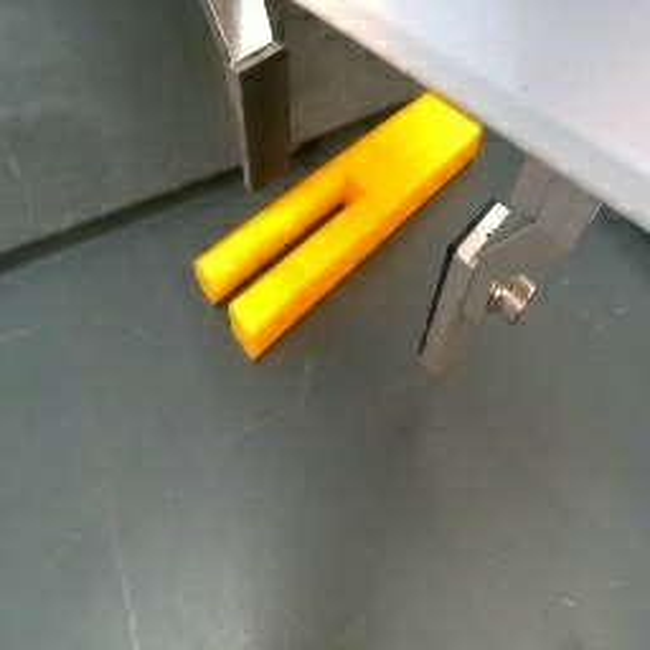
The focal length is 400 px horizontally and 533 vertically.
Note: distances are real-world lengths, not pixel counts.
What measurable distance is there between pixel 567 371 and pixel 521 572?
0.066 m

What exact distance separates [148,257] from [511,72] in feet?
0.511

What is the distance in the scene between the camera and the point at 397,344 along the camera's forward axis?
0.161m

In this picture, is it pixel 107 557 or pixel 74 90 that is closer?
pixel 107 557

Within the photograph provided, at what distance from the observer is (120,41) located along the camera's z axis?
6.68 inches

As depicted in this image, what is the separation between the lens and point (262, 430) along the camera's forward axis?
142 mm

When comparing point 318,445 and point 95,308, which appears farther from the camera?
point 95,308

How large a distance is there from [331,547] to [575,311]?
13.1 centimetres

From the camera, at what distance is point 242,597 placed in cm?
11.8

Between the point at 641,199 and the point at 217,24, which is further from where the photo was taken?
the point at 217,24

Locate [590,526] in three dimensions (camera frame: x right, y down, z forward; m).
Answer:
(0.090, 0.050, 0.130)

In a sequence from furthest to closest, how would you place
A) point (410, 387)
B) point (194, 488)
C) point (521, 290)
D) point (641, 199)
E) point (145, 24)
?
1. point (145, 24)
2. point (410, 387)
3. point (194, 488)
4. point (521, 290)
5. point (641, 199)

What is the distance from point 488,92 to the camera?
0.222 feet

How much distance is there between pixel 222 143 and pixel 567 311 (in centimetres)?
16.7

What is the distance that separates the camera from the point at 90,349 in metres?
0.154

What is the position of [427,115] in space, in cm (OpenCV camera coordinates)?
(5.8, -8.3, 20.7)

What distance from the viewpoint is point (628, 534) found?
130 mm

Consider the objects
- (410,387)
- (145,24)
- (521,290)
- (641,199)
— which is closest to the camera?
(641,199)

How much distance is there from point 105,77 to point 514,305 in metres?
0.175

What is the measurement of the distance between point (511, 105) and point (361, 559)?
0.335 ft

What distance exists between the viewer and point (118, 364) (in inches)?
5.97

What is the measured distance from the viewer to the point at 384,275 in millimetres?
177

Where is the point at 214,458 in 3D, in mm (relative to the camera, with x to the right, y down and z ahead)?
(-35, 34, 136)
